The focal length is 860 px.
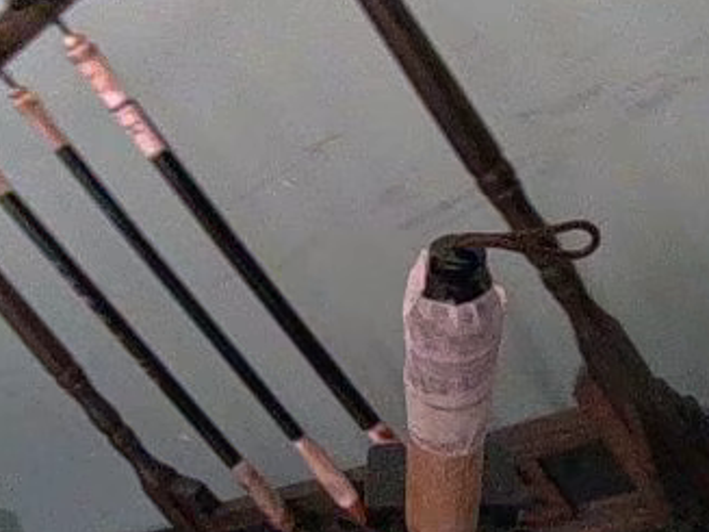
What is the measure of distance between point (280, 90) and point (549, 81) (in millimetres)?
138

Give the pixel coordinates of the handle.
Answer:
(445, 509)

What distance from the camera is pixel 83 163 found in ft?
1.083

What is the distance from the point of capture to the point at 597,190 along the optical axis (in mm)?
390

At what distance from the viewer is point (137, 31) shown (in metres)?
0.443

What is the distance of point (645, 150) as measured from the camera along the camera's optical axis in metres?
0.369

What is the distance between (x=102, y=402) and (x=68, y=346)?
237 millimetres

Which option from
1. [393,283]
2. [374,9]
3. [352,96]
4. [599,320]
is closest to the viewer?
[374,9]

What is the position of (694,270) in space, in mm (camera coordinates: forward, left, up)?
(395, -160, -2)

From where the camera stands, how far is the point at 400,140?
0.418 metres

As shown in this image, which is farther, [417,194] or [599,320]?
[417,194]

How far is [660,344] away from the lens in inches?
16.83

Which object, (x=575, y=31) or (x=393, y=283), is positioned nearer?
(x=575, y=31)

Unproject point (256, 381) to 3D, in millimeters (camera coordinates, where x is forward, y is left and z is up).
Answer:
(361, 40, -47)

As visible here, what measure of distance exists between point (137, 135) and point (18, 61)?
23.2 cm

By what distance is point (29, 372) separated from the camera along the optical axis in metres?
0.692

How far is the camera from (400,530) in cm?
14.7

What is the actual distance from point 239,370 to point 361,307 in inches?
5.94
